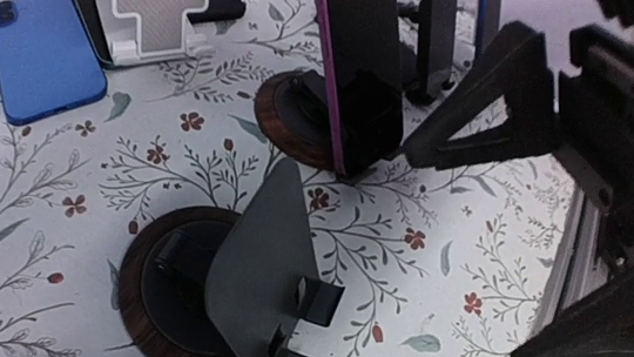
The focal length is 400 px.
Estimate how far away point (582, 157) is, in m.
0.141
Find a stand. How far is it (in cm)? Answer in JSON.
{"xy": [218, 283], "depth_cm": 12.0}
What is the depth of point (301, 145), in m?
0.257
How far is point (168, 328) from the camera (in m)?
0.176
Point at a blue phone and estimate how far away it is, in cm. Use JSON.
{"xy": [49, 72], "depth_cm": 21.4}
